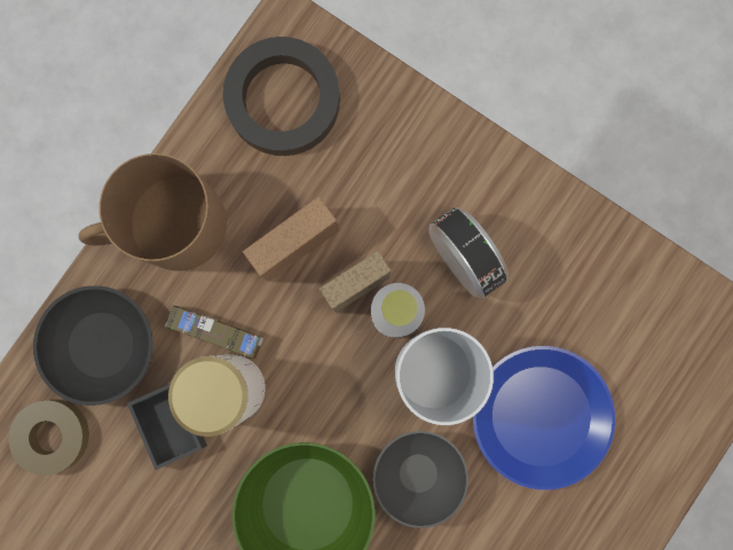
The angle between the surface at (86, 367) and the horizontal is 1 deg.
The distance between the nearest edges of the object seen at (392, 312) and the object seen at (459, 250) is 45 mm.
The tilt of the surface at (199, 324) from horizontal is 0 deg.
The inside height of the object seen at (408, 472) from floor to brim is 33 mm.
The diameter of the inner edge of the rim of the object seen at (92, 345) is 106 mm.
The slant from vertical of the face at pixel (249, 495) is 23 deg.
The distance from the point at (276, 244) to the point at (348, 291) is 82 mm.
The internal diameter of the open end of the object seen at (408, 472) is 84 mm.
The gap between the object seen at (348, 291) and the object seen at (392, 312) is 8 mm.
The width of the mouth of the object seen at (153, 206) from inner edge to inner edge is 92 mm.
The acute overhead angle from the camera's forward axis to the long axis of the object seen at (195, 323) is 69 deg.
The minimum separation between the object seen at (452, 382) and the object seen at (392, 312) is 5 mm.
